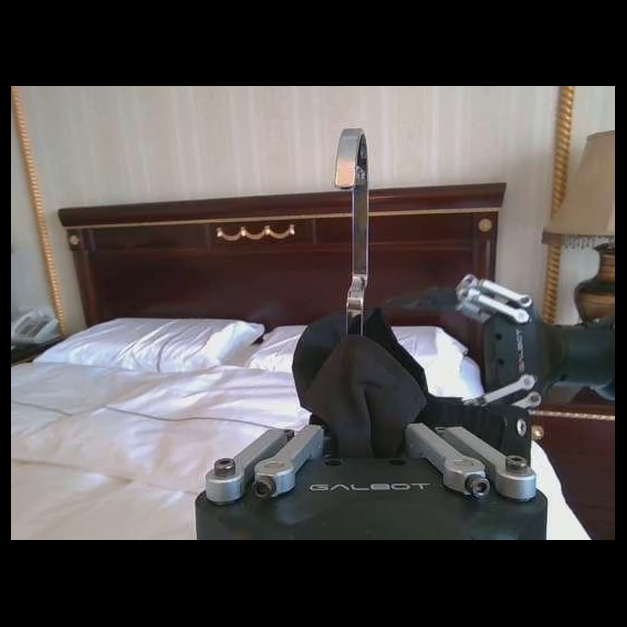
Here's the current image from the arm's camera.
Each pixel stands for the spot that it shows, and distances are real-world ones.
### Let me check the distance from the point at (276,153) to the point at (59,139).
1.08 m

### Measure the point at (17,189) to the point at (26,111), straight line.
0.38 m

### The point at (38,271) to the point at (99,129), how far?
0.83 m

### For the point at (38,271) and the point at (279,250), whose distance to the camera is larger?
the point at (38,271)

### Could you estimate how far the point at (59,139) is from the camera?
2.08 m

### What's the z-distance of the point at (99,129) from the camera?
2.01 m

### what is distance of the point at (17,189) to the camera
2.23 m

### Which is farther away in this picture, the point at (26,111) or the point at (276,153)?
the point at (26,111)

